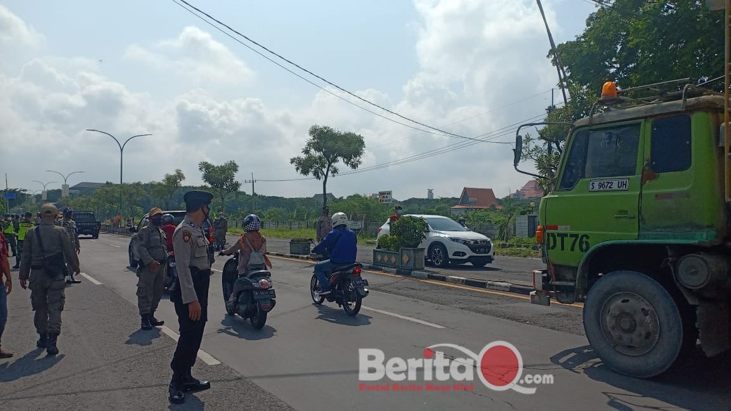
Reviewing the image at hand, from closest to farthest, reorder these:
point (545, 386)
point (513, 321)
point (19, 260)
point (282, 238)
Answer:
point (545, 386)
point (513, 321)
point (19, 260)
point (282, 238)

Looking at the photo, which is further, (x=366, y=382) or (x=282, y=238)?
(x=282, y=238)

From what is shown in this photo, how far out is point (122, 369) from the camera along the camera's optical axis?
590 cm

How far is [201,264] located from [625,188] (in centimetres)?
430

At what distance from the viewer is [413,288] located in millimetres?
11789

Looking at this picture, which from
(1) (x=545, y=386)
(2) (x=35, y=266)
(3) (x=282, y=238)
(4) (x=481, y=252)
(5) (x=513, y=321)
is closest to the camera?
(1) (x=545, y=386)

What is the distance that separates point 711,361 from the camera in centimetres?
575

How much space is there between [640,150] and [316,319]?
520 centimetres

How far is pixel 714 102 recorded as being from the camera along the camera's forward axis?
511 centimetres

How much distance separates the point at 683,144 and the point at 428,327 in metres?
4.05

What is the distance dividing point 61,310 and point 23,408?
2.34 m

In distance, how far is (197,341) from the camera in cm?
502

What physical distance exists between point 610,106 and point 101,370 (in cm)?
633

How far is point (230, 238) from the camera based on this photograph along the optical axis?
120 feet

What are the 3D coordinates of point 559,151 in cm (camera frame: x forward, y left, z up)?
(800, -286, 80)

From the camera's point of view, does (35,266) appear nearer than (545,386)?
No

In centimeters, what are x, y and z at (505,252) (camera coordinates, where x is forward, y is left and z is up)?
(2311, -596, -199)

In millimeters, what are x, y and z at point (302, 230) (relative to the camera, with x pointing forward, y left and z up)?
(53094, 6113, -2451)

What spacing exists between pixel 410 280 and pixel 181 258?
8750mm

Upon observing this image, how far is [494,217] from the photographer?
46.4 metres

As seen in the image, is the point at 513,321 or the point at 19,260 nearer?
the point at 513,321

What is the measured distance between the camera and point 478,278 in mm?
12891

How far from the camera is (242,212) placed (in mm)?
70750
